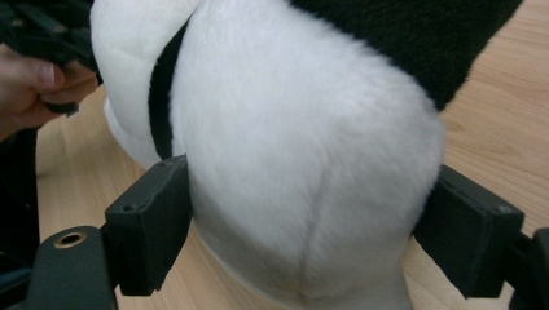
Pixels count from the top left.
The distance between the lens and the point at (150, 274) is 2.6 in.
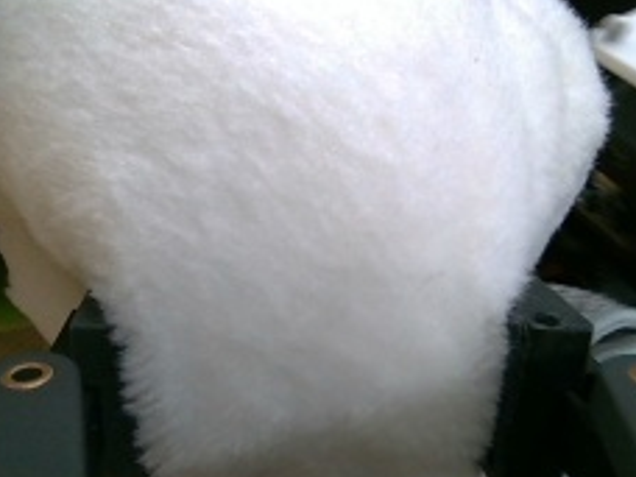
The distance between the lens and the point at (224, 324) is 2.7 in.
